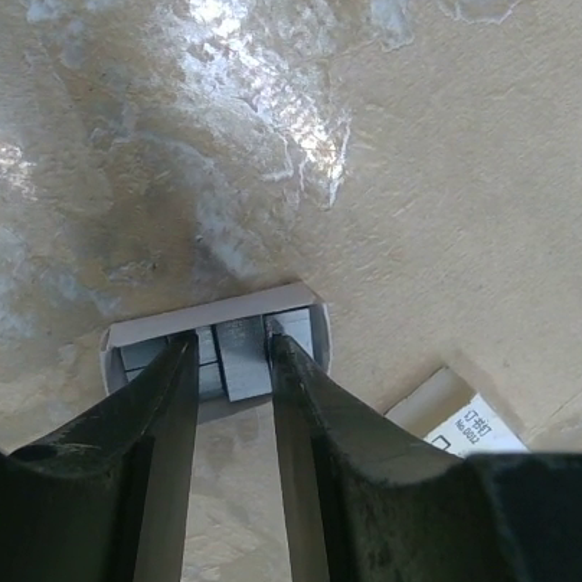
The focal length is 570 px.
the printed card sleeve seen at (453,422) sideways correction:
6.6 cm to the right
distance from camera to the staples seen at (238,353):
15.6 cm
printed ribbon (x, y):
no printed ribbon in view
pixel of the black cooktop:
not found
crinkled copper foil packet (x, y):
not in this picture
